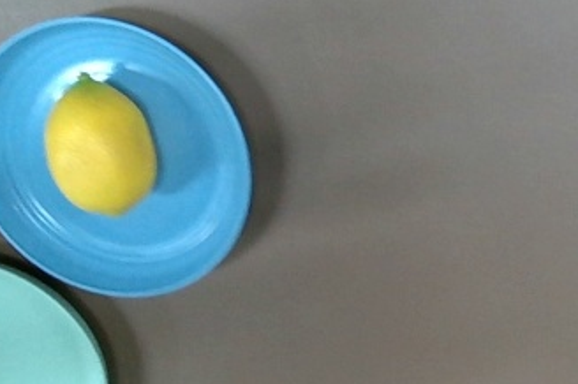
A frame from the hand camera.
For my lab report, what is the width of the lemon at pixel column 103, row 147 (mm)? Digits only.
76

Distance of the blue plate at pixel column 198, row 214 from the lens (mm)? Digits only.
475

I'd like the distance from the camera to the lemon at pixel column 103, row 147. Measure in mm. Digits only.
410

